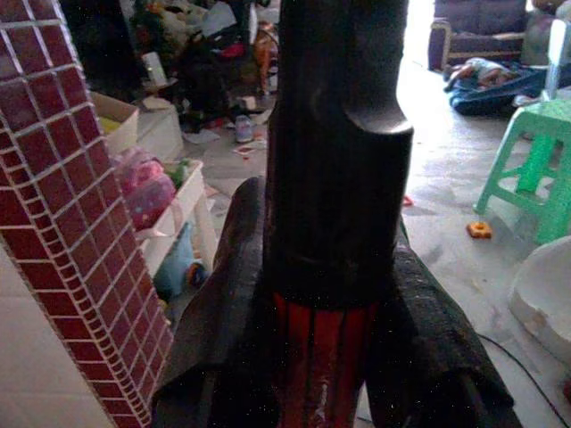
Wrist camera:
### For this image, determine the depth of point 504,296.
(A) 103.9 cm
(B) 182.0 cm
A

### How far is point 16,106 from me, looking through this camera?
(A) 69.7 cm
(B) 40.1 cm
B

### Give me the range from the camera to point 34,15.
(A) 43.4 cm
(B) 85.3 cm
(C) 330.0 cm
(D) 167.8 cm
A

